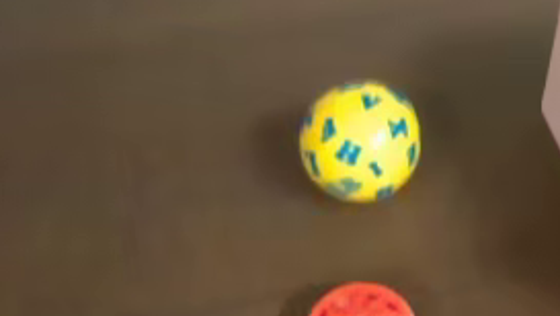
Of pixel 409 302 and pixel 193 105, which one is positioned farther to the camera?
pixel 193 105

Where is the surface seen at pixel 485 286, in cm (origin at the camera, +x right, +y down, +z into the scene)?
(10.6, 6.6, 33.5)

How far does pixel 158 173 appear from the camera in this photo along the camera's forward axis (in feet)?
1.381

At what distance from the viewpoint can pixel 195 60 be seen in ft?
1.588

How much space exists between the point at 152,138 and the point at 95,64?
0.093 metres

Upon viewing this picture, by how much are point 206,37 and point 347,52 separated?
0.107 m

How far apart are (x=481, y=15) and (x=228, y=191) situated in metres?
0.225

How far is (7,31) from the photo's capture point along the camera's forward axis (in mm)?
539

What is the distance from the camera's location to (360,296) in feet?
1.040

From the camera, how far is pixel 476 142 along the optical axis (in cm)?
39.4

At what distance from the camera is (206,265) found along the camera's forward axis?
1.223 ft

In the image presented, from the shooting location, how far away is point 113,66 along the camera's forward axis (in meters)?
0.493

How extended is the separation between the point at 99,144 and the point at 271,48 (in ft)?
0.437

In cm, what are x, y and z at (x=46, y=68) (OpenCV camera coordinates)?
(-16.4, -6.5, 50.2)

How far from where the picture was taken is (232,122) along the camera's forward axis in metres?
0.439

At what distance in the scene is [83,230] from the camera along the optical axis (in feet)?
1.322

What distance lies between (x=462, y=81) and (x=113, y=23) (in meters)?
0.268

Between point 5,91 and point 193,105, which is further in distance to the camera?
point 5,91

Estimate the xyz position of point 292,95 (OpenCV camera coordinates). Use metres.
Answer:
(0.009, -0.042, 0.446)

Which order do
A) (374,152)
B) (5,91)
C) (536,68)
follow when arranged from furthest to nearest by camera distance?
(5,91) → (536,68) → (374,152)

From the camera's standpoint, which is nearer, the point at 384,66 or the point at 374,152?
the point at 374,152

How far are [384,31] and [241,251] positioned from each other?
0.198 m

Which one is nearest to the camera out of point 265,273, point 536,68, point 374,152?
point 374,152
